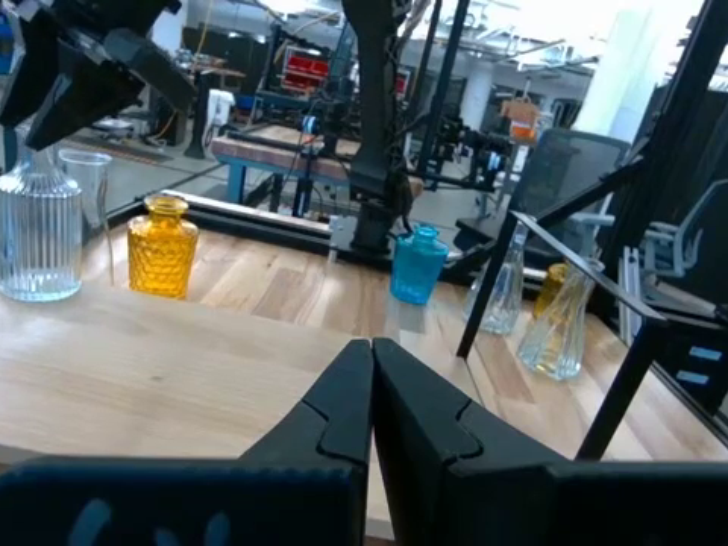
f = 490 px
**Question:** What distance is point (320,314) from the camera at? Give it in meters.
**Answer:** 0.565 m

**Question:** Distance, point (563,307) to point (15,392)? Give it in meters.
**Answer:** 0.517 m

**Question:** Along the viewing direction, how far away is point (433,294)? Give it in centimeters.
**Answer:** 70.5 cm

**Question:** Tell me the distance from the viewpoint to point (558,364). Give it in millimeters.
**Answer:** 553 mm

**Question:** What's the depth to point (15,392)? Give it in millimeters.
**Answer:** 270 mm

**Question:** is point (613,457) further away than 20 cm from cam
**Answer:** Yep

